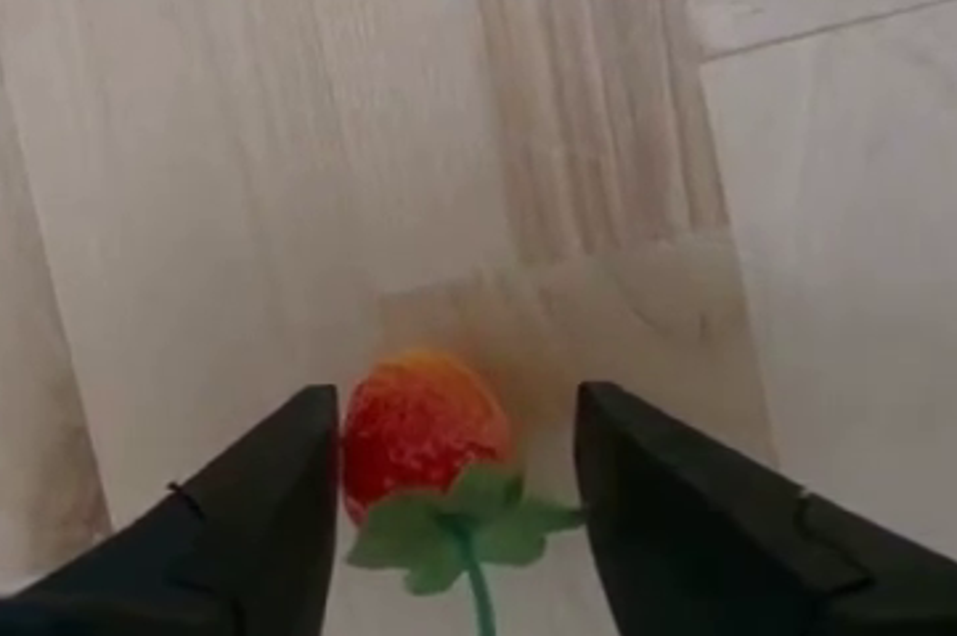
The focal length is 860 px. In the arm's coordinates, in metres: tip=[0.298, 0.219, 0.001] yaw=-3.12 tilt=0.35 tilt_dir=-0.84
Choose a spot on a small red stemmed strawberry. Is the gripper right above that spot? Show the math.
Small red stemmed strawberry: pixel (441, 507)
Spot straight below the gripper: (453, 415)
Error right in the picture ≈ 0.000 m
Error up in the picture ≈ -0.009 m
Picture right, in the arm's axes = (cos(yaw), sin(yaw)) = (cos(-3.12), sin(-3.12)) = (-1.000, -0.022)
Picture up, in the arm's axes = (-sin(yaw), cos(yaw)) = (0.022, -1.000)
Move = error right × picture right + error up × picture up = 0.000 × (-1.000, -0.022) + (-0.009) × (0.022, -1.000) = (0.000, 0.009) m
Goal = tip + move = (0.298, 0.219) + (0.000, 0.009) = (0.298, 0.228) m
Distance to move = √(0.000² + 0.009²) = 0.009 m
Lined up (within 0.02 m)? 0.009 < 0.02, so yes
